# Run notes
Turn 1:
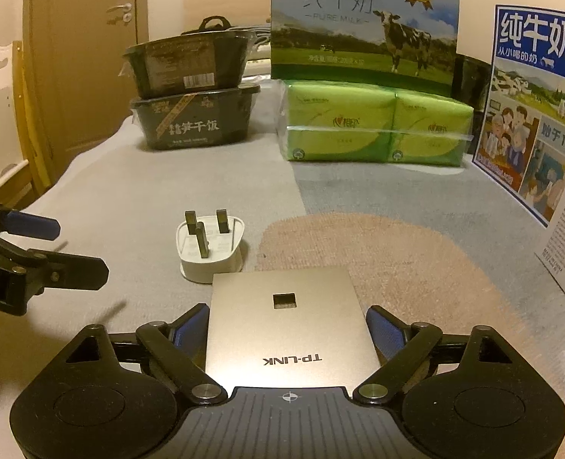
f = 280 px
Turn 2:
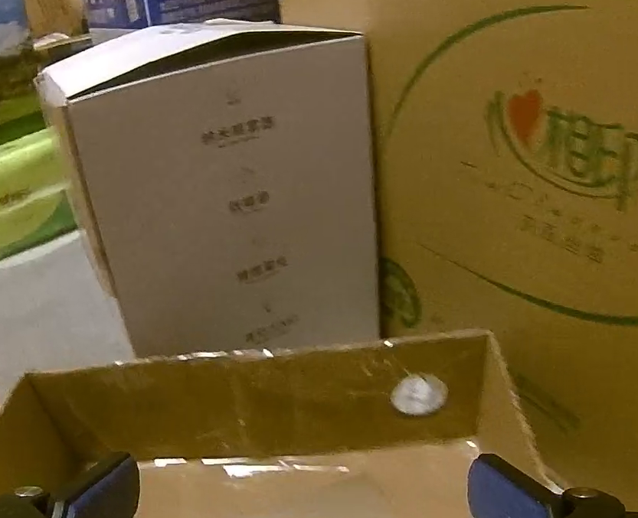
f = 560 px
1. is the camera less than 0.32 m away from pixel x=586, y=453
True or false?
True.
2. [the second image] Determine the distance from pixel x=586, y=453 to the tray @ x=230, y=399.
0.152 m.
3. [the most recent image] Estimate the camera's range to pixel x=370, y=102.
0.256 m.
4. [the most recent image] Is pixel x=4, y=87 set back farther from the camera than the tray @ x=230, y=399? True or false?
True.
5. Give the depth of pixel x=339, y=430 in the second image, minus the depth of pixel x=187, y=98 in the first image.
-0.091 m.
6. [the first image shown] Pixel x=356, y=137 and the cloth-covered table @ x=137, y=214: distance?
0.253 m.
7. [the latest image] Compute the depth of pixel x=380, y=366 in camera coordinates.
0.235 m.
